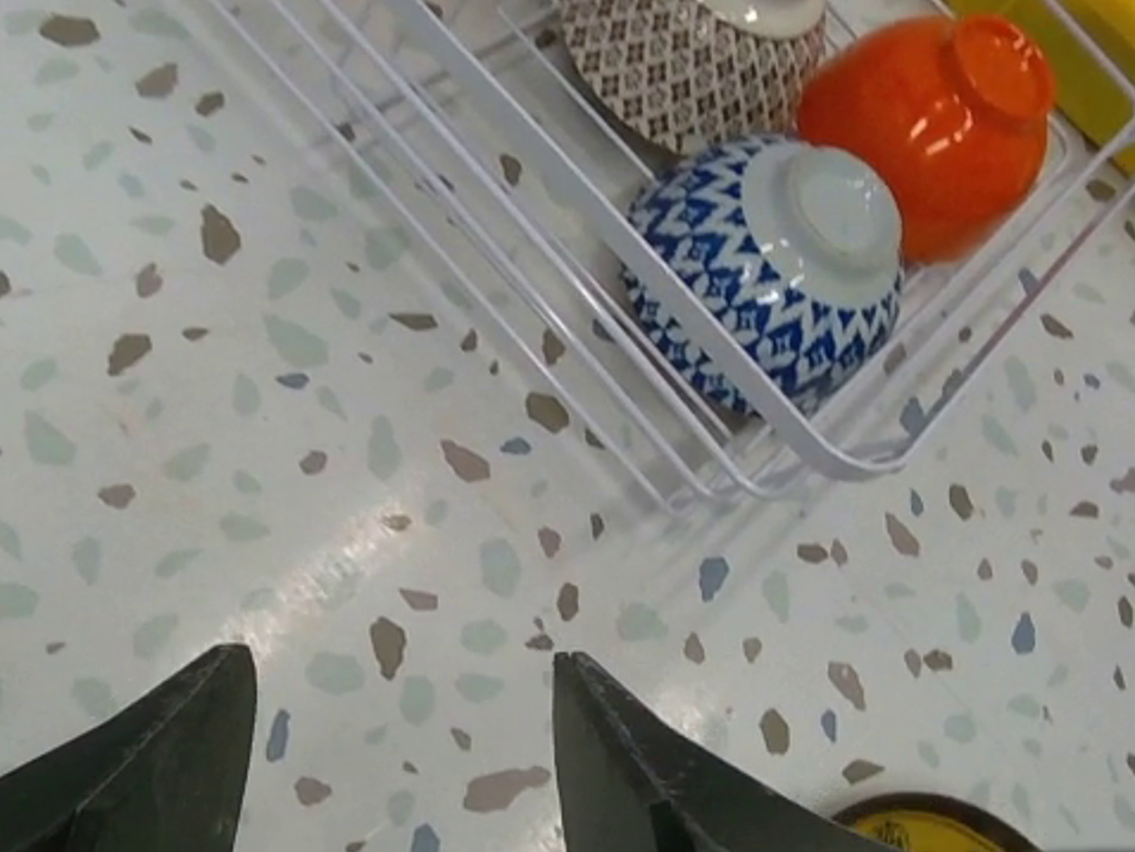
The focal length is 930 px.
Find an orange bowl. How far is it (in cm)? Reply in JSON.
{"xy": [943, 103], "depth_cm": 36.8}
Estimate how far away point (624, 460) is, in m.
0.357
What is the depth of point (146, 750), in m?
0.099
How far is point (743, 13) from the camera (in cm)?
34.7
